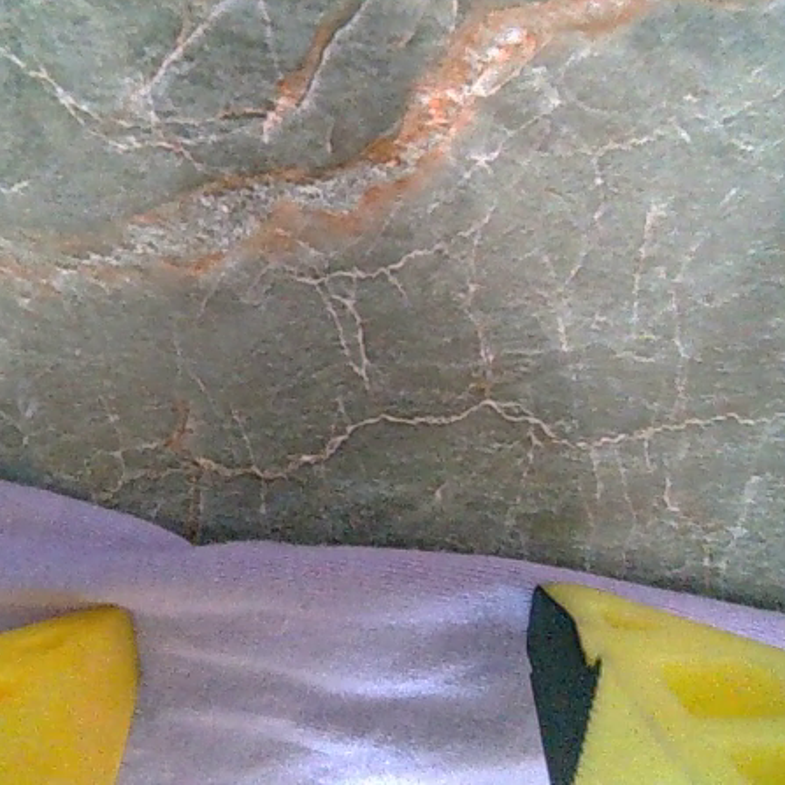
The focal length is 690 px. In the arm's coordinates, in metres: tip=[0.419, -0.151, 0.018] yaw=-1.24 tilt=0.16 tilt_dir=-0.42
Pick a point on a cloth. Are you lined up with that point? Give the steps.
Cloth: pixel (343, 666)
Going straight down, the gripper lands at: (330, 620)
Gap right in the image ≈ 0.001 m
Gap up in the image ≈ -0.006 m
Image right, in the arm's axes = (cos(yaw), sin(yaw)) = (cos(-1.24), sin(-1.24)) = (0.325, -0.946)
Image up, in the arm's axes = (-sin(yaw), cos(yaw)) = (0.946, 0.325)
Move = gap right * image right + gap up * image up = 0.001 * (0.325, -0.946) + (-0.006) * (0.946, 0.325) = (-0.005, -0.003) m
Goal = tip + move = (0.419, -0.151) + (-0.005, -0.003) = (0.414, -0.154) m
Length of the move = sqrt((-0.005)^2 + (-0.003)^2) = 0.006 m
Lined up (within 0.02 m)? 0.006 < 0.02, so yes
